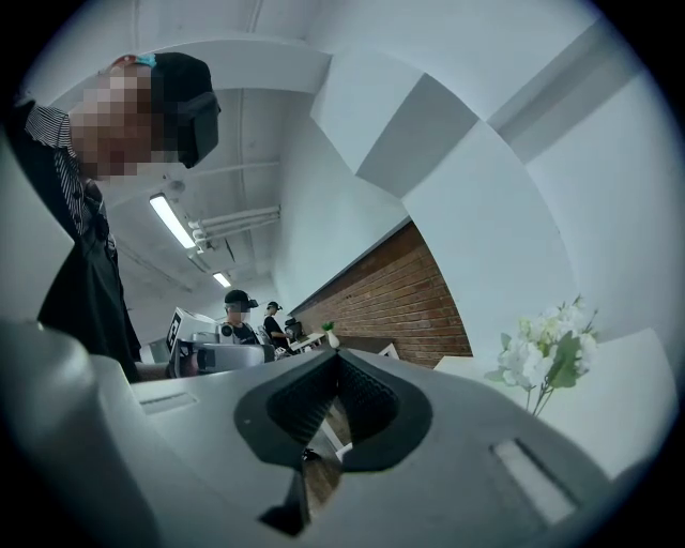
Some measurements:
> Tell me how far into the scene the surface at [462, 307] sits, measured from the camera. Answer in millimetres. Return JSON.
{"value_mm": 523}
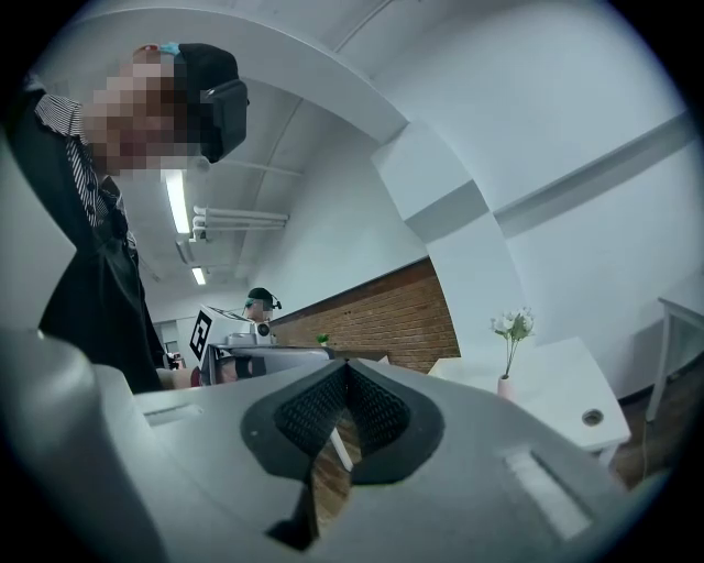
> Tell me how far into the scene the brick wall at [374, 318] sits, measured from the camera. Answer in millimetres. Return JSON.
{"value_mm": 1594}
